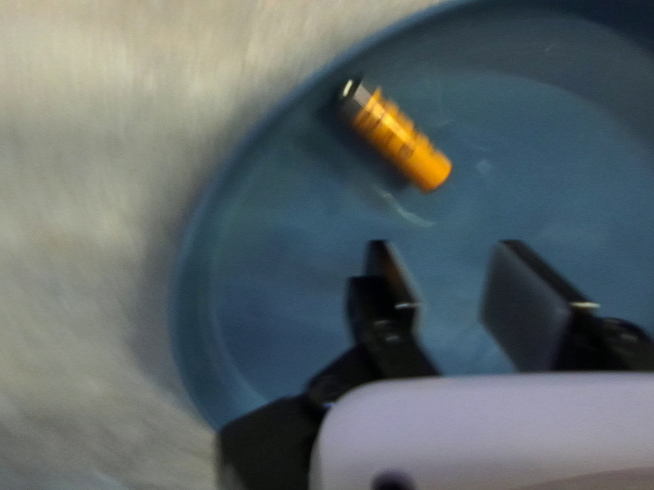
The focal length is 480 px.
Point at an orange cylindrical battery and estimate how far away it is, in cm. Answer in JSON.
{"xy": [384, 126], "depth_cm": 15.6}
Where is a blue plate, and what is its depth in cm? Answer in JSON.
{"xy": [542, 85], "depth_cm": 16.3}
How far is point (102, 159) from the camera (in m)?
0.17
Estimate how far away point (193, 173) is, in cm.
18.0
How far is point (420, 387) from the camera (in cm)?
8.0
